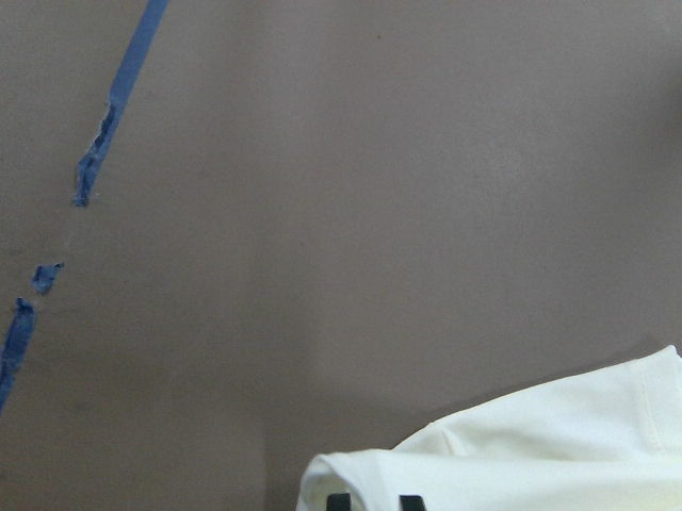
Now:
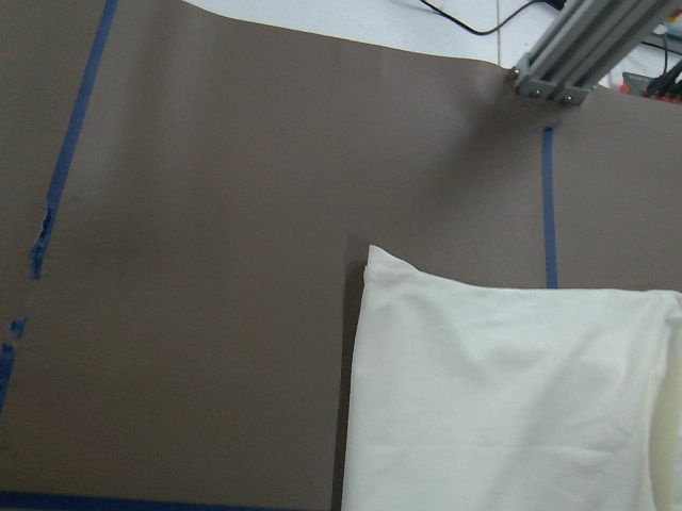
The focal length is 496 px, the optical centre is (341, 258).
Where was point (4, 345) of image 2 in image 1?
[21, 302]
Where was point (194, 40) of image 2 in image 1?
out of view
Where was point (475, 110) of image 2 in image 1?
out of view
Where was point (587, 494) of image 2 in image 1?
out of view
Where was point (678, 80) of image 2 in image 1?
out of view
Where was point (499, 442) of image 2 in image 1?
out of view
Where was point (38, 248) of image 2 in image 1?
[91, 160]
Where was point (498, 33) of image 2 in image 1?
out of view
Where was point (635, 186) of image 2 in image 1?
out of view
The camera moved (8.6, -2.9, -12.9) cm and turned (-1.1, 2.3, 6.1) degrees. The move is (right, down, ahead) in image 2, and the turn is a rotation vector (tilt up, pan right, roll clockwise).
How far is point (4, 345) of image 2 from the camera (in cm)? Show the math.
Match in image 1: (21, 302)
Lens distortion: small
Without the rotation = (21, 302) rotated by (1.1, -2.3, -6.1) degrees = (-1, 329)
Parallax in y = 329 − 345 = -16 px
Pixels from centre = 329 − 258 = 71 px
Depth = (focal length × move down − pixels from centre × move ahead) ÷ parallax = (496 × (-2.9) − 71 × (-12.9)) ÷ (-16) = (-1438.4 − (-915.9)) ÷ (-16) = -522.5 ÷ (-16) = 32.7 cm
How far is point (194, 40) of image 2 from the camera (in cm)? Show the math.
Match in image 1: out of view, so can't triangulate
Depth by eye ≈ 42.2 cm
